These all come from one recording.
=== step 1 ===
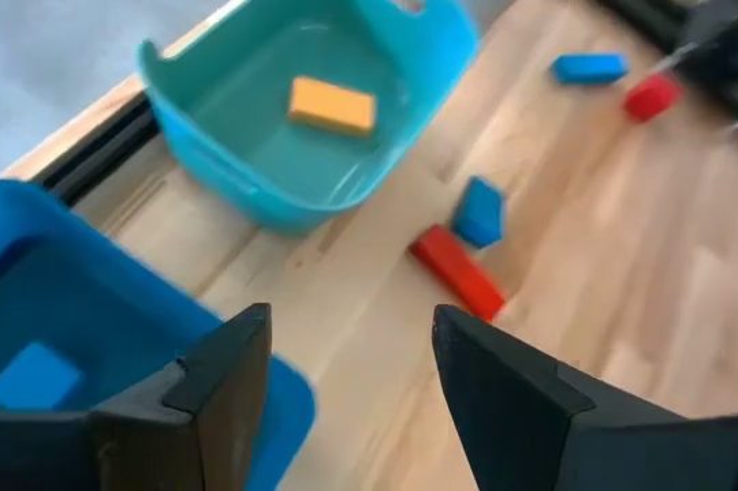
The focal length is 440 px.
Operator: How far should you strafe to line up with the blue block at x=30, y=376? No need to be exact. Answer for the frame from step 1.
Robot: Left by 147 mm
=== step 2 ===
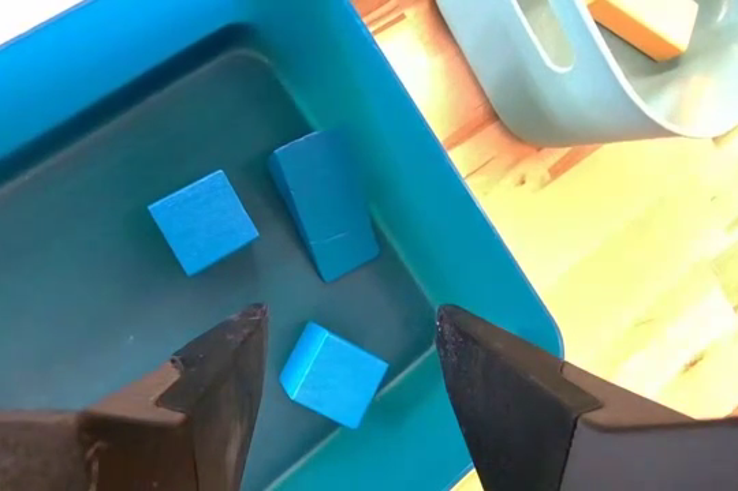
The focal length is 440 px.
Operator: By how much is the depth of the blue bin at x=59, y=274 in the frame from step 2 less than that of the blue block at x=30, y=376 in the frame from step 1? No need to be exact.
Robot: 30 mm
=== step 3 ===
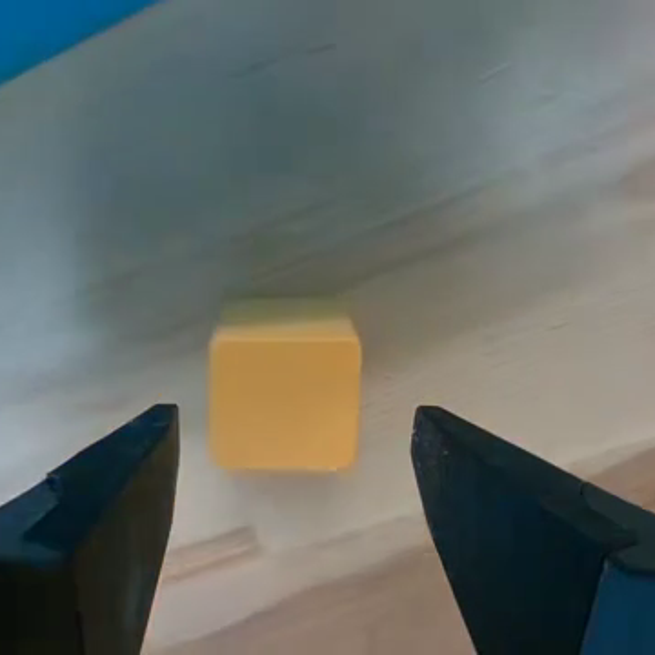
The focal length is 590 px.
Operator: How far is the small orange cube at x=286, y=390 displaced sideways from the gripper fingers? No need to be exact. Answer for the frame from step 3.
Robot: Left by 4 mm
